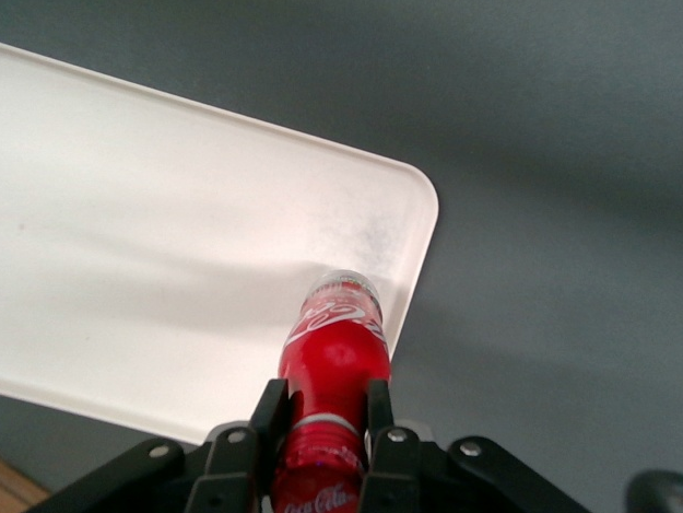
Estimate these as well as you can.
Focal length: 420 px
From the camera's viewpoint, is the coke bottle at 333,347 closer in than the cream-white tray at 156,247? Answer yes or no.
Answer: Yes.
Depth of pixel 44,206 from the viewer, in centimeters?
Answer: Around 32.8 centimeters.
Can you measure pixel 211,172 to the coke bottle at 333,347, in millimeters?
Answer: Around 213 millimeters.
